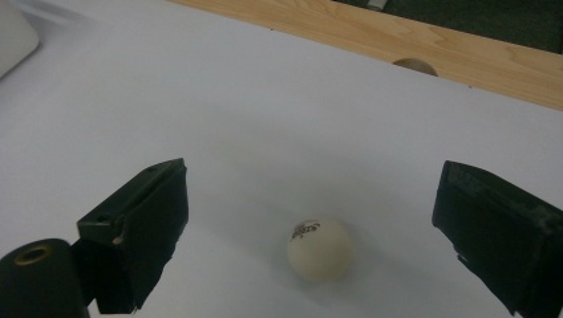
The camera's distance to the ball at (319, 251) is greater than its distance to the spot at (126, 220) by 0.107 metres.
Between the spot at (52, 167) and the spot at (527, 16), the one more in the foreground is the spot at (52, 167).
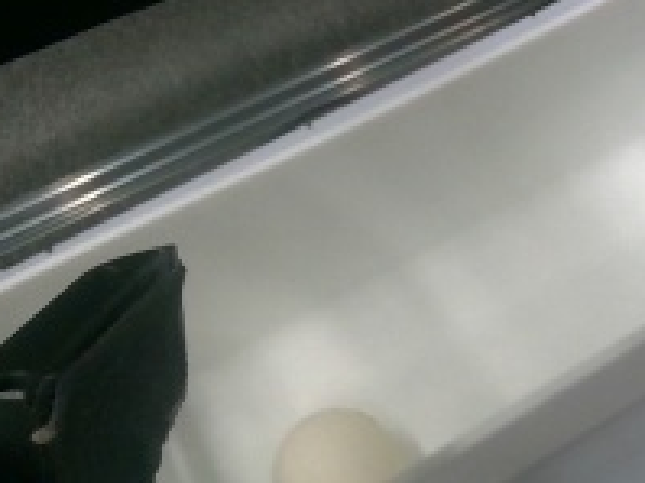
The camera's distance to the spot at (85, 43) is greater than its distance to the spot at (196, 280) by 1.078 metres.
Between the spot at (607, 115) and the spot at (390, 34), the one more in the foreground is the spot at (607, 115).
